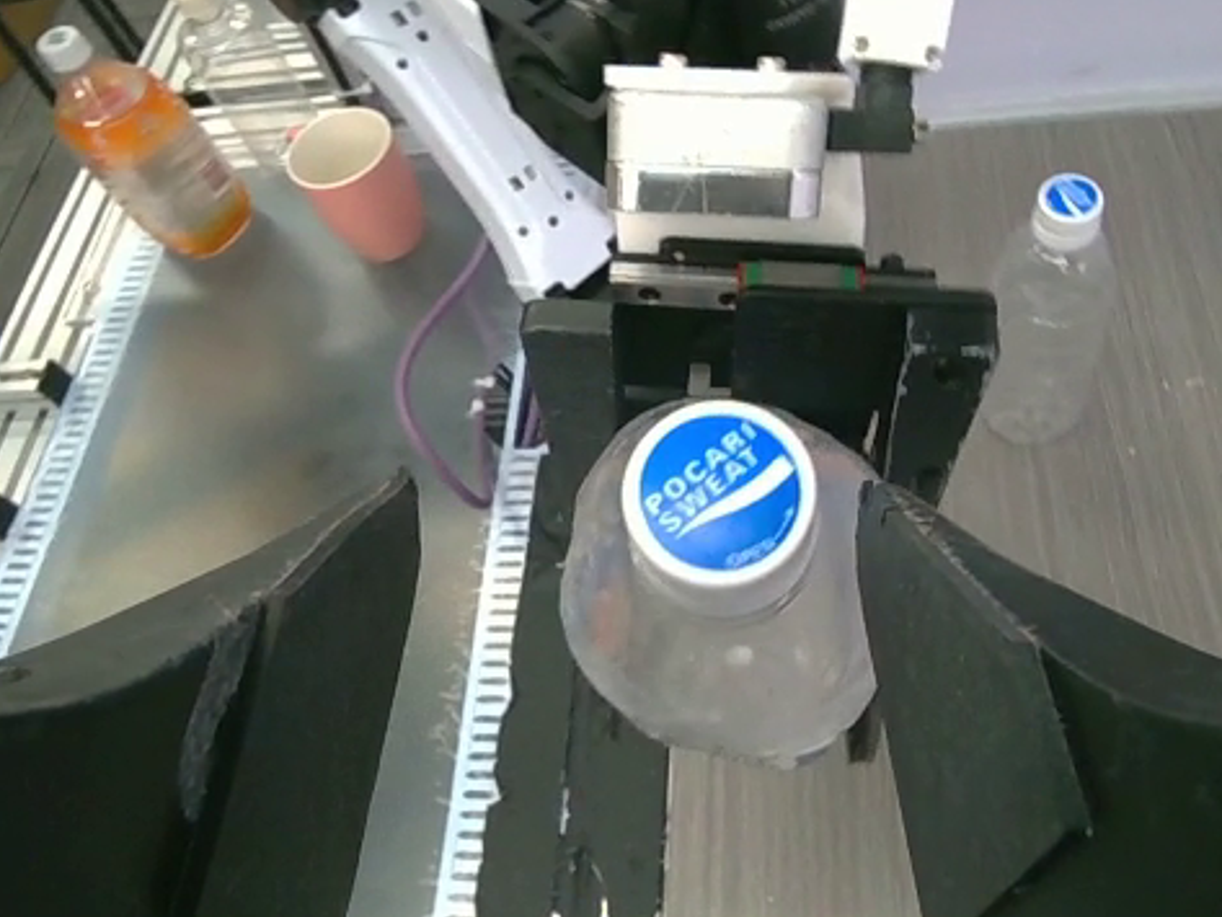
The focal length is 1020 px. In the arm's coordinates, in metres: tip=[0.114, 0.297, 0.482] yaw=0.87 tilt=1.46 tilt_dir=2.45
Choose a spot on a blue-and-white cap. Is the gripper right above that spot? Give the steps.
Blue-and-white cap: pixel (714, 489)
Spot straight below the gripper: (772, 892)
Error right in the image ~ 0.012 m, ignoring height (the point only appears left of the landing spot because of the viewpoint)
Error up in the image ~ 0.001 m
Image right, in the arm's axes = (cos(yaw), sin(yaw)) = (cos(0.87), sin(0.87)) = (0.645, 0.764)
Image up, in the arm's axes = (-sin(yaw), cos(yaw)) = (-0.764, 0.645)
Move = error right * image right + error up * image up = 0.012 * (0.645, 0.764) + 0.001 * (-0.764, 0.645) = (0.007, 0.010) m
Target = tip + move = (0.114, 0.297) + (0.007, 0.010) = (0.121, 0.307) m
Length of the move = sqrt(0.007**2 + 0.010**2) = 0.012 m
Lined up (within 0.02 m)? 0.012 < 0.02, so yes
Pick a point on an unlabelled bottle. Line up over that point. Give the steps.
Unlabelled bottle: pixel (1045, 311)
Spot straight below the gripper: (772, 892)
Error right in the image ~ 0.164 m
Error up in the image ~ 0.251 m
Image right, in the arm's axes = (cos(yaw), sin(yaw)) = (cos(0.87), sin(0.87)) = (0.645, 0.764)
Image up, in the arm's axes = (-sin(yaw), cos(yaw)) = (-0.764, 0.645)
Move = error right * image right + error up * image up = 0.164 * (0.645, 0.764) + 0.251 * (-0.764, 0.645) = (-0.086, 0.287) m
Target = tip + move = (0.114, 0.297) + (-0.086, 0.287) = (0.028, 0.584) m
Length of the move = sqrt((-0.086)**2 + 0.287**2) = 0.300 m
Already lined up (within 0.02 m)? 0.300 >= 0.02, so no
